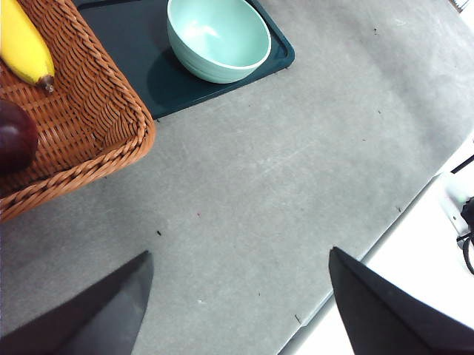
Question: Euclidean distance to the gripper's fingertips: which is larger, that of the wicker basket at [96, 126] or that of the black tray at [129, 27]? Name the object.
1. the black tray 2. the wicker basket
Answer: 1. the black tray

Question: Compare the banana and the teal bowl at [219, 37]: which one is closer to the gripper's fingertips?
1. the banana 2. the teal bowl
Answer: 1. the banana

